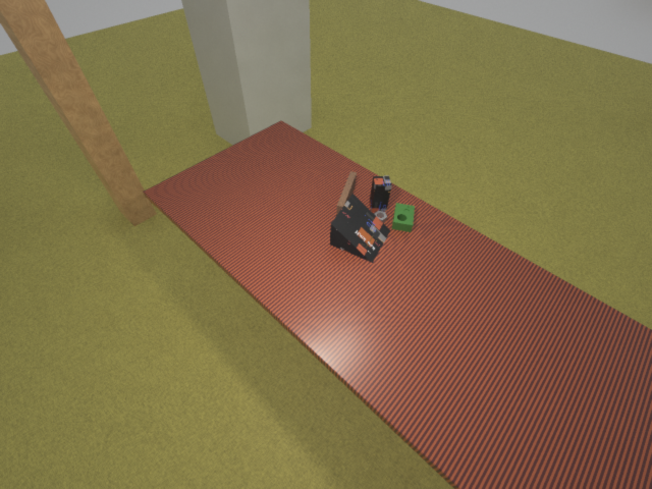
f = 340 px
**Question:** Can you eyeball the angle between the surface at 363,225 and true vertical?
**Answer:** 56 degrees.

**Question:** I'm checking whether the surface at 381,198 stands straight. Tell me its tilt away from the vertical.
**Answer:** 0 degrees.

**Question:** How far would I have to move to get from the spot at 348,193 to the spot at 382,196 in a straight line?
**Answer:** 11.1 cm.

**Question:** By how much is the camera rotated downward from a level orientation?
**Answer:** 51 degrees.

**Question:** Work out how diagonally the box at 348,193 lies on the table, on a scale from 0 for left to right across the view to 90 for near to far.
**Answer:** 73 degrees.

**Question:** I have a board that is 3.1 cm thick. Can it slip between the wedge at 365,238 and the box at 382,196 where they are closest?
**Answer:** Yep.

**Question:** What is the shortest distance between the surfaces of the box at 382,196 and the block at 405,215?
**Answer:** 2.6 cm.

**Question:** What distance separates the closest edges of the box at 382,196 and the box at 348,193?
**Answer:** 6.6 cm.

